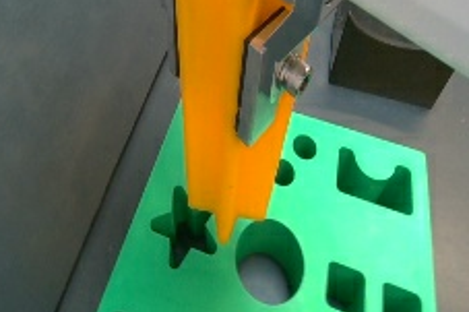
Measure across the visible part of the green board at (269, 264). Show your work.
True size ≈ 24.1 cm
Edge pixels: (116, 264), (432, 264)
Size in pixels = 432 − 116 = 316 px
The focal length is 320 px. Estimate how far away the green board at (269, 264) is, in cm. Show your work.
Depth = focal length × true size / size in pixels = 320 × 24.1 / 316 = 24.4 cm
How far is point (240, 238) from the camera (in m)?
0.26
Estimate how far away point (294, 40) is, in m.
0.11
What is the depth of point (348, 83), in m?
0.39
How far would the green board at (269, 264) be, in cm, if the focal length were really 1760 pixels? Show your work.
Depth = focal length × true size / size in pixels = 1760 × 24.1 / 316 = 134.2 cm
